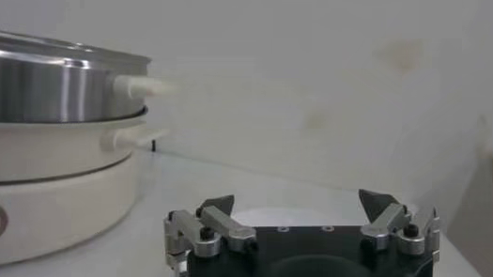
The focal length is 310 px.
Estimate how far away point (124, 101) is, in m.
0.35
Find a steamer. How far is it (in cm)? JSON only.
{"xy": [53, 142], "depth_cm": 29.4}
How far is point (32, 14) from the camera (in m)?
0.71
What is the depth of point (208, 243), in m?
0.14
